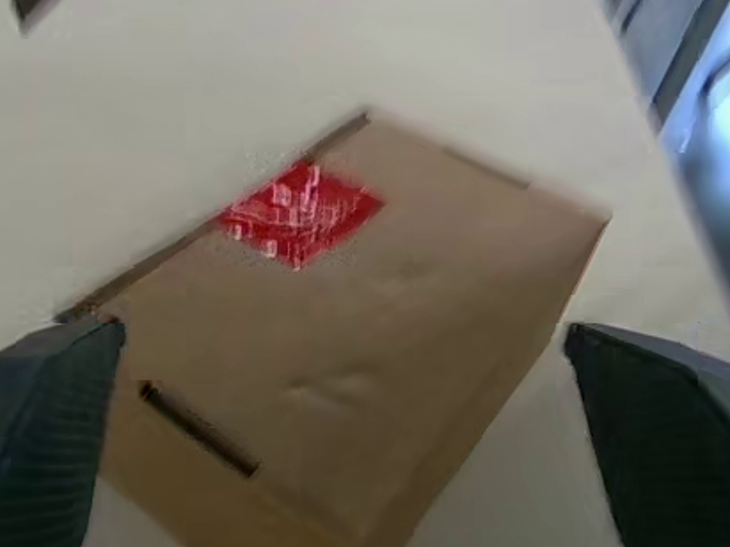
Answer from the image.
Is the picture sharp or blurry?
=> blurry
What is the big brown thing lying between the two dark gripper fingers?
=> a cardboard box
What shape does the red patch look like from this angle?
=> a diamond
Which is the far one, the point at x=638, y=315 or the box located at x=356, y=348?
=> point at x=638, y=315
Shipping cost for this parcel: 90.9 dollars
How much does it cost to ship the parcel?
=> 90.9 dollars
